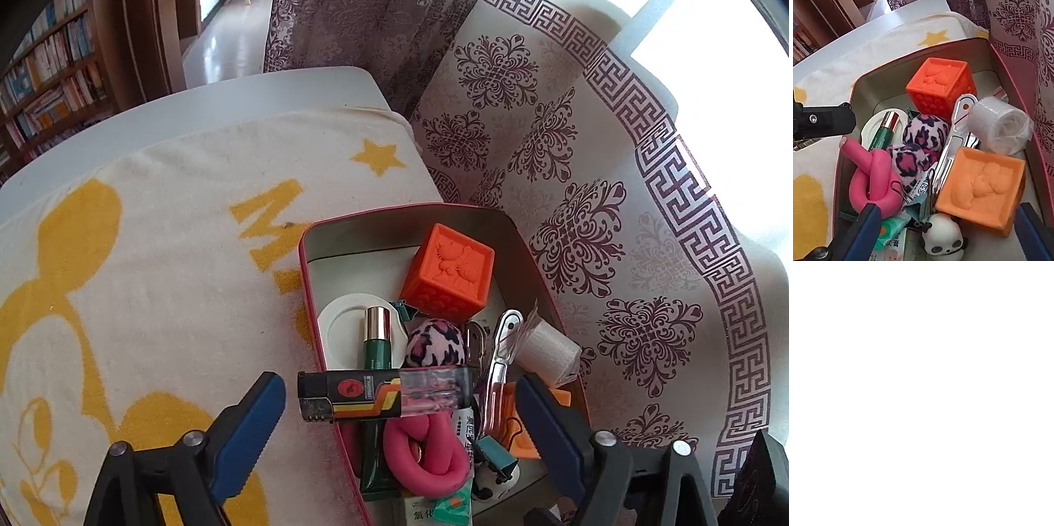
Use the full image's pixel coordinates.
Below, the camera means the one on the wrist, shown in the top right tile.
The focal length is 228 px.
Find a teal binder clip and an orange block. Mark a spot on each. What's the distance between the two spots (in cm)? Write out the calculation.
Teal binder clip: at (920, 209), depth ≈ 17.3 cm
Orange block: at (983, 186), depth ≈ 15.8 cm
Gap in the image plane ≈ 5.1 cm
Depth gap = 17.3 - 15.8 = 1.5 cm
Distance = √(gap in the image plane² + depth gap²) = √(5.1² + 1.5²) = 5.3 cm
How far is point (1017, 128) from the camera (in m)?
0.156
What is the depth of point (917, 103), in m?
0.250
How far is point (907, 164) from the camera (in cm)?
19.5
